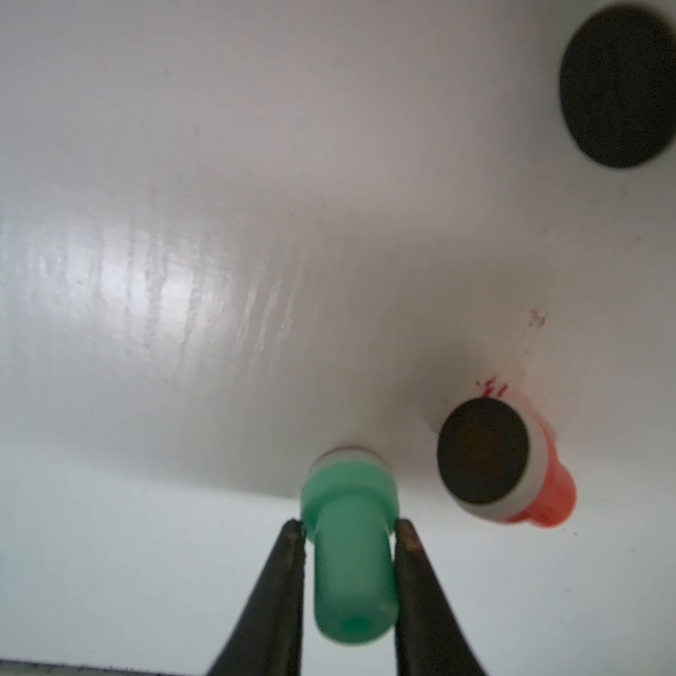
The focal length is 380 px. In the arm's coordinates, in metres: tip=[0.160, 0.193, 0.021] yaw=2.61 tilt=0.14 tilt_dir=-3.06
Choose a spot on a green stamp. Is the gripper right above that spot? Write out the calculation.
Green stamp: pixel (349, 585)
Where the gripper would land: (352, 547)
Gap right in the picture ≈ -0.002 m
Gap up in the picture ≈ 0.012 m (as if seen from straight overhead; perspective puts the point's pixel below the landing spot)
Picture right, in the arm's axes = (cos(yaw), sin(yaw)) = (cos(2.61), sin(2.61)) = (-0.862, 0.507)
Picture up, in the arm's axes = (-sin(yaw), cos(yaw)) = (-0.507, -0.862)
Move = gap right × picture right + gap up × picture up = -0.002 × (-0.862, 0.507) + 0.012 × (-0.507, -0.862) = (-0.004, -0.011) m
New position = tip + move = (0.160, 0.193) + (-0.004, -0.011) = (0.156, 0.182) m
Distance to move = √((-0.004)² + (-0.011)²) = 0.012 m
Lined up (within 0.02 m)? 0.012 < 0.02, so yes
